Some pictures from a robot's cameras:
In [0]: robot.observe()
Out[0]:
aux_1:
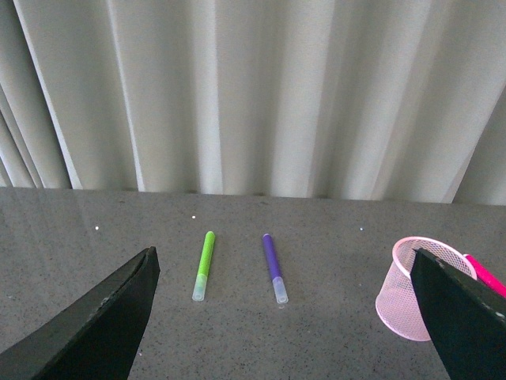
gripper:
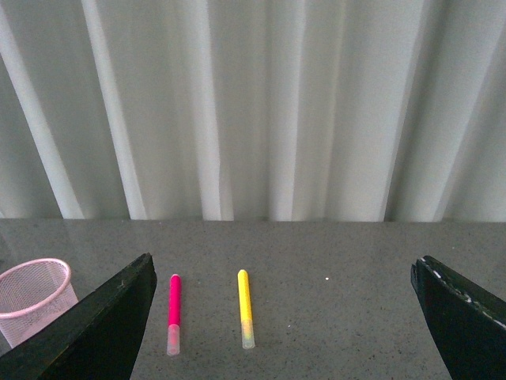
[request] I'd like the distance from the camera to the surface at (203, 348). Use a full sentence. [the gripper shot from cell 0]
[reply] Measured from the camera, the surface at (203, 348) is 0.393 m away.
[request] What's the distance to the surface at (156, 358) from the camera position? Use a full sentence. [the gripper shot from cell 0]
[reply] The z-distance from the camera to the surface at (156, 358) is 0.381 m.
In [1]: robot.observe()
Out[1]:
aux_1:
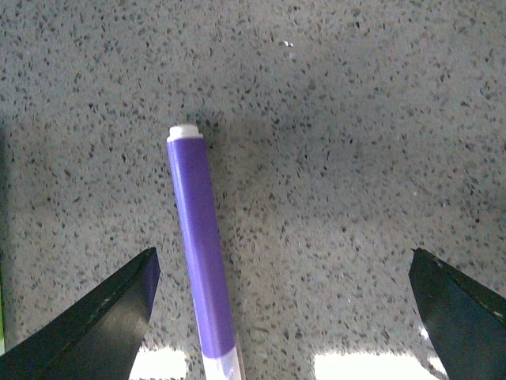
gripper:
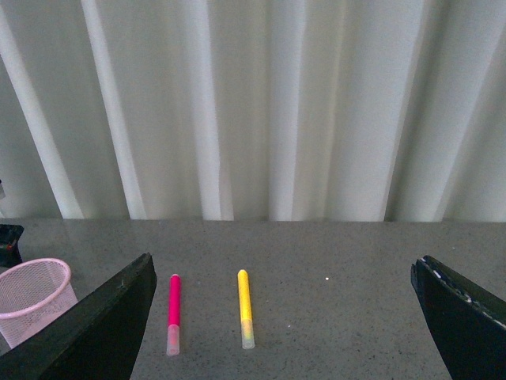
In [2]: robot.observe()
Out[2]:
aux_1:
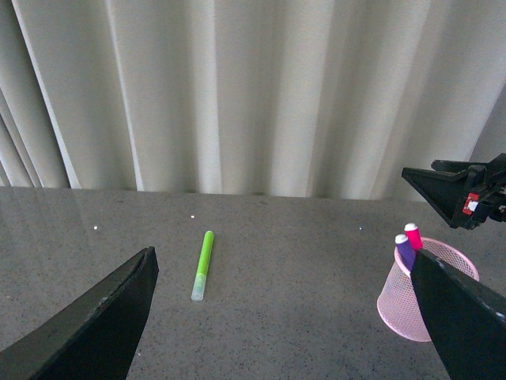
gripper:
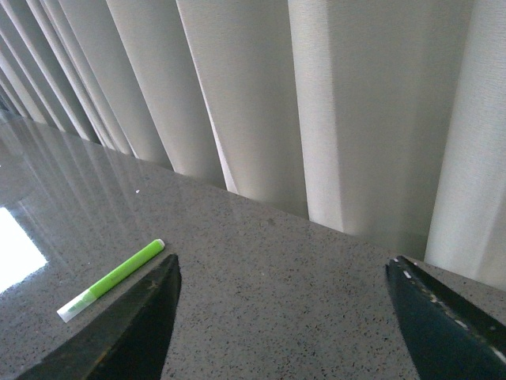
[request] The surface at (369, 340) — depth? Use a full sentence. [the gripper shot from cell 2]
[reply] Along the camera's viewing axis, the surface at (369, 340) is 0.257 m out.
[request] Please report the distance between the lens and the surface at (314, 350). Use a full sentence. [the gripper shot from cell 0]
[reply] As far as I can tell, the surface at (314, 350) is 0.390 m from the camera.
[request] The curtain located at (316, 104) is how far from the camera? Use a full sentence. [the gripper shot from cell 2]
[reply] The curtain located at (316, 104) is at a depth of 0.286 m.
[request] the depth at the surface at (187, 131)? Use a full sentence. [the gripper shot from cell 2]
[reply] Seen from the camera, the surface at (187, 131) lies at a depth of 0.502 m.
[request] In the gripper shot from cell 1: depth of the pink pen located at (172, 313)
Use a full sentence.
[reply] Measured from the camera, the pink pen located at (172, 313) is 0.428 m away.
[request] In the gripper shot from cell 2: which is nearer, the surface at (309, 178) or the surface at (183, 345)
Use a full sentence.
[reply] Between the surface at (309, 178) and the surface at (183, 345), the one closer to the camera is the surface at (183, 345).
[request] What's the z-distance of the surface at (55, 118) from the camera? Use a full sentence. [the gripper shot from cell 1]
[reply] The surface at (55, 118) is at a depth of 0.556 m.
